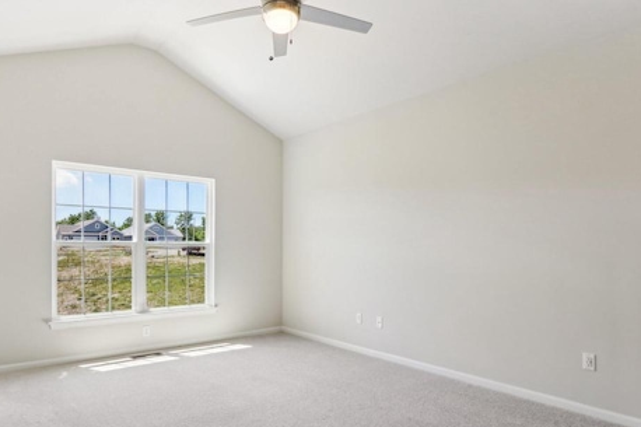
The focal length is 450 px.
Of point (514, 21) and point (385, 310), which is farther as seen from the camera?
point (385, 310)

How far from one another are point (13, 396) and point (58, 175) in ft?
7.06

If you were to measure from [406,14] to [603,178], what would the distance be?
1.85 meters

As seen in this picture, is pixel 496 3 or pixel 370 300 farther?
pixel 370 300

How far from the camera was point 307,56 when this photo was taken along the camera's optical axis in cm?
439

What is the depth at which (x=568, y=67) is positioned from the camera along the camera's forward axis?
343 centimetres

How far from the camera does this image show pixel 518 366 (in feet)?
11.7

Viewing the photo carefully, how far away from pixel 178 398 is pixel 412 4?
346 cm

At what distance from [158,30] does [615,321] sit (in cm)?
470

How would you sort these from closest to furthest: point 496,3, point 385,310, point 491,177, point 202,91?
1. point 496,3
2. point 491,177
3. point 385,310
4. point 202,91

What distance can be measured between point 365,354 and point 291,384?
4.20 feet

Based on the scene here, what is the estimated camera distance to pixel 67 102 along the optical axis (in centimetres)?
451

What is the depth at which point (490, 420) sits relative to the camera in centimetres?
302

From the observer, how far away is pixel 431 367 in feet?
13.7

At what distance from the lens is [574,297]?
329 centimetres

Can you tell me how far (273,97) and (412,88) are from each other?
167cm

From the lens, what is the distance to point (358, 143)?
16.8ft

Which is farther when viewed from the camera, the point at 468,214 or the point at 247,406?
the point at 468,214

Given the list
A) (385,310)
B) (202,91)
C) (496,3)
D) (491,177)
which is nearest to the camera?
(496,3)

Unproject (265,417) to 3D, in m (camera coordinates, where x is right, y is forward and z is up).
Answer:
(-0.39, 3.04, -1.43)

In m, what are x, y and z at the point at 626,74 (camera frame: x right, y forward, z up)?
(2.06, 3.14, 0.92)

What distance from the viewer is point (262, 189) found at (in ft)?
19.6

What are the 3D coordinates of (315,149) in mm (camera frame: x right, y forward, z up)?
(-66, 5680, 792)
